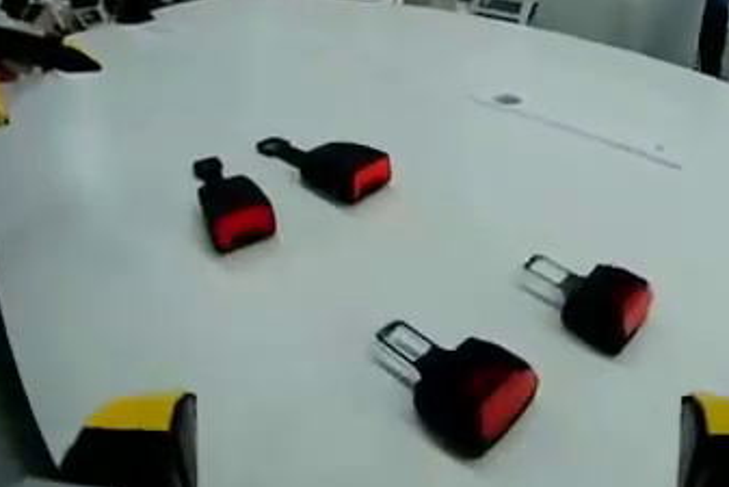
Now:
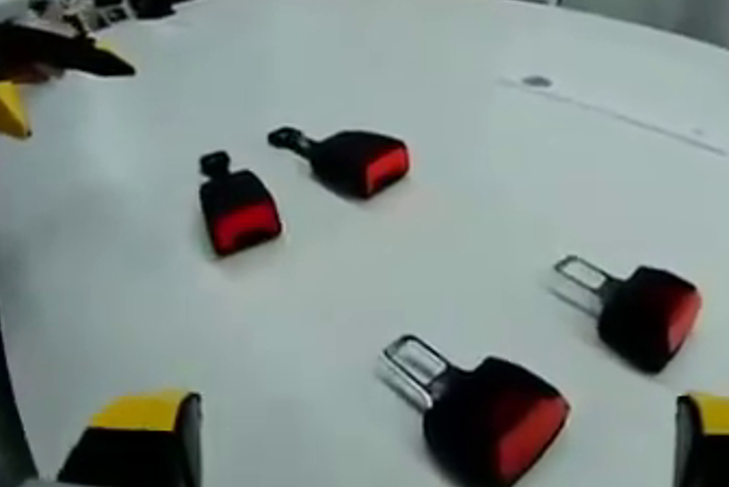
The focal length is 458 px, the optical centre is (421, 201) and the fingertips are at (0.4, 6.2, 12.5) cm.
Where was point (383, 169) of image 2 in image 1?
[369, 178]
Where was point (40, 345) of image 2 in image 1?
[44, 330]
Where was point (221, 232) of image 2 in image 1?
[220, 231]
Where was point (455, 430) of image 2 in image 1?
[441, 400]
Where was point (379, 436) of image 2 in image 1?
[371, 408]
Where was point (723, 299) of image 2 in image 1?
[681, 300]
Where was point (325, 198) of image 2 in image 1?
[314, 202]
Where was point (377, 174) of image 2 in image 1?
[363, 182]
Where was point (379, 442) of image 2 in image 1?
[371, 414]
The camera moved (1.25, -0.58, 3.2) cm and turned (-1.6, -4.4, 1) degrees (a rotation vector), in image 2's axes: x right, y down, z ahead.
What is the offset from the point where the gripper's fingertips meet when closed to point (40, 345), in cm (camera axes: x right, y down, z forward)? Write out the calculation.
Match in image 1: (44, 330)
Lens distortion: too large to triangulate
Estimated depth: about 20.3 cm
Right of the camera: about -24.1 cm
Down from the camera: about 9.1 cm
From the fingertips = (right, down, depth) - fingertips = (-24.1, 9.1, 20.3) - (0.4, 6.2, 12.5) = (-24.5, 2.9, 7.8) cm
Between the fingers? no
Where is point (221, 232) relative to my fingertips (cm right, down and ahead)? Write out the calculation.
Match in image 1: (220, 231)
Lens distortion: small
With the camera's turn undone = (220, 231) rotated by (1.6, 4.4, -1) degrees = (261, 221)
Shift in x = 261 - 221 = 40 px
Pixels from centre = 261 - 421 = -160 px
Depth = (focal length * move right - pixels from centre * move ahead) / shift = (458 * 1.25 - (-160) * 3.2) / 40 = (572.5 - (-512)) / 40 = 1084.5 / 40 = 27.1 cm
Right of the camera: about -12.6 cm
Down from the camera: about 2.0 cm
From the fingertips = (right, down, depth) - fingertips = (-12.6, 2.0, 27.1) - (0.4, 6.2, 12.5) = (-13.0, -4.2, 14.6) cm
Between the fingers? no
